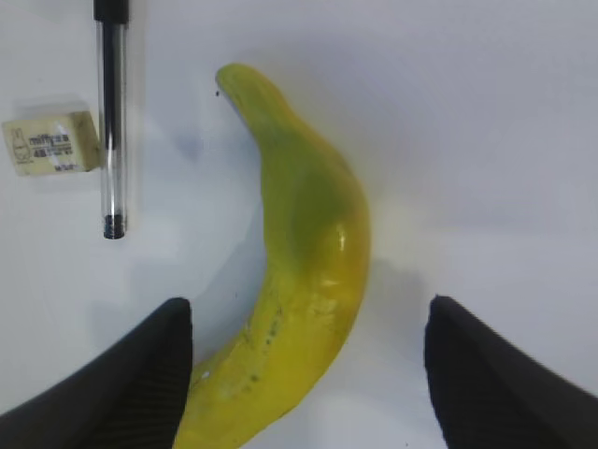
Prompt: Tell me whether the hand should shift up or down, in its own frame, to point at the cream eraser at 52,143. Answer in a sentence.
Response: For pointing at the cream eraser at 52,143, the required vertical shift in the gripper's own frame is up.

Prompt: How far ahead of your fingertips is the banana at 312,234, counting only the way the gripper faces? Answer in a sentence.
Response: The fingertips would draw even with the banana at 312,234 after a forward move of 2.4 cm.

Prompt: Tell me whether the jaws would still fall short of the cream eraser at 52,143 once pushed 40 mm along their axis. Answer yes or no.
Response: yes

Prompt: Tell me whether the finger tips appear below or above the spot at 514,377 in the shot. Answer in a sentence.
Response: In the shot, the finger tips are above the spot at 514,377.

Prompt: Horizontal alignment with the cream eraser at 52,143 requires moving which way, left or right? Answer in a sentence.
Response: To line up with the cream eraser at 52,143, the gripper must shift left.

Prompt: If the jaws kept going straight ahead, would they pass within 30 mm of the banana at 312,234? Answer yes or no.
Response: yes

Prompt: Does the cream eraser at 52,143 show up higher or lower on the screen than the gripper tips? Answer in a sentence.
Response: In the photo, the cream eraser at 52,143 appears higher than the gripper tips.

